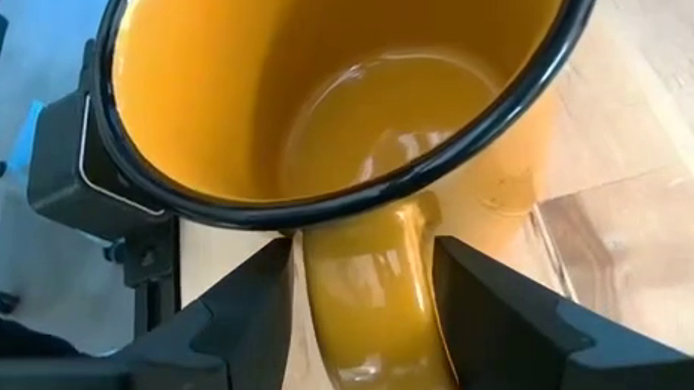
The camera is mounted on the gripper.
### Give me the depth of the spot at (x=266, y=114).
It's about 14.4 cm away.

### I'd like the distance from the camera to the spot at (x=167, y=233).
Maybe 20.3 cm.

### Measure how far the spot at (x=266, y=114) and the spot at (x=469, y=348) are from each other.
Looks like 8.9 cm.

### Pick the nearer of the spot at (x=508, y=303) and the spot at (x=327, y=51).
The spot at (x=508, y=303) is nearer.

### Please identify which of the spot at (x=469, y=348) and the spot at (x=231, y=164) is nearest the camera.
It's the spot at (x=469, y=348).

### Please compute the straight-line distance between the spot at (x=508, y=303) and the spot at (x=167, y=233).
Close to 16.2 cm.

